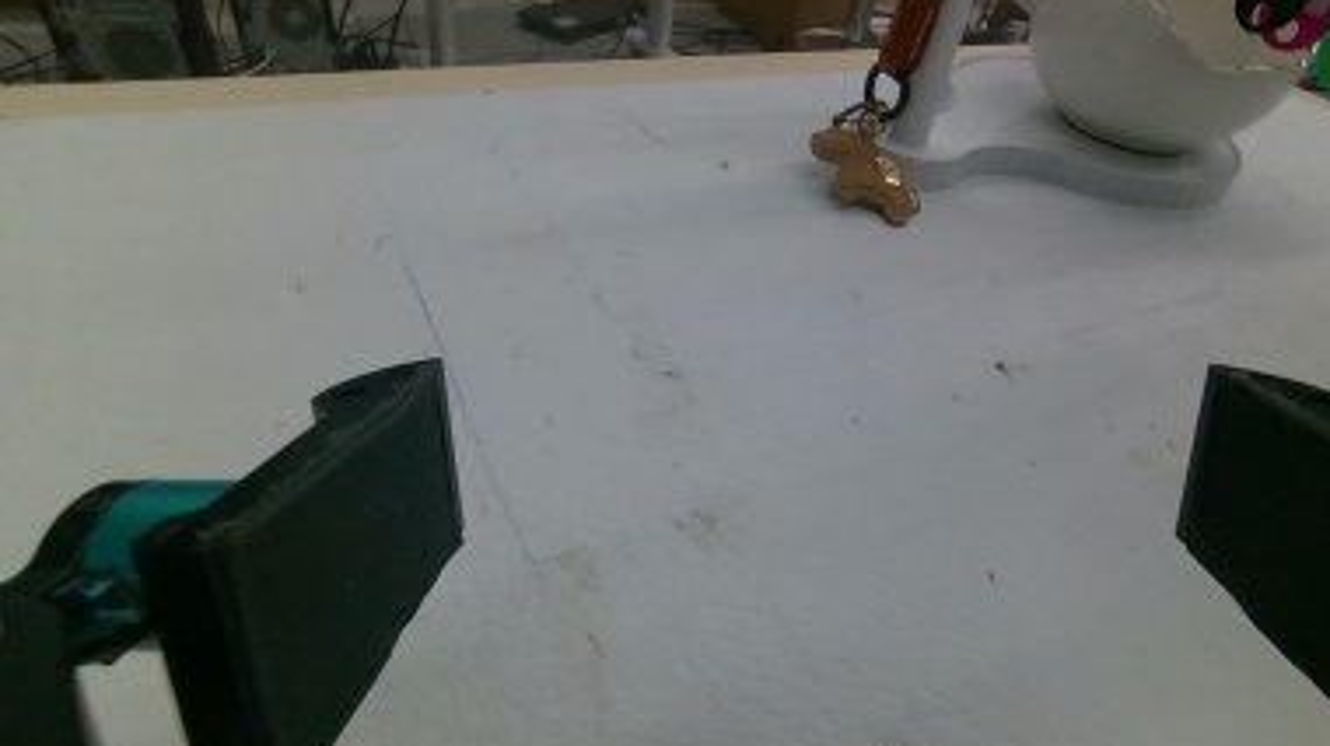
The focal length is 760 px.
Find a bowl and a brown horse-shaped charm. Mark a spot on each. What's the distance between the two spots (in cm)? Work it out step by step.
Bowl: at (1160, 78), depth ≈ 35.6 cm
Brown horse-shaped charm: at (869, 173), depth ≈ 33.3 cm
Gap in the image plane ≈ 15.0 cm
Depth gap = 35.6 - 33.3 = 2.3 cm
Straight-line distance = √(gap in the image plane² + depth gap²) = √(15.0² + 2.3²) = 15.2 cm
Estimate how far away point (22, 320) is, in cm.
21.0
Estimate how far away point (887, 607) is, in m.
0.184
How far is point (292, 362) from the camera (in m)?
0.214
